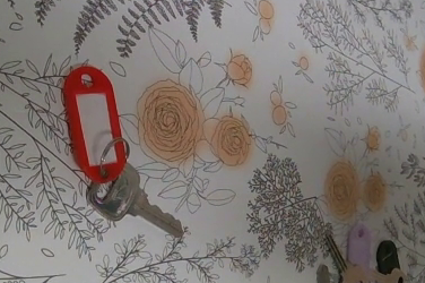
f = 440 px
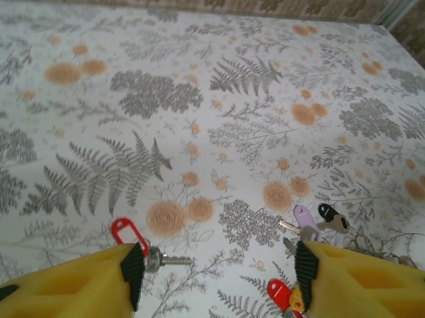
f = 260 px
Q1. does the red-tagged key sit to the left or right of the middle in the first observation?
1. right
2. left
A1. 2

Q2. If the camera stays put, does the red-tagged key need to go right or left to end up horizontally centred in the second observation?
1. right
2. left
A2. 2

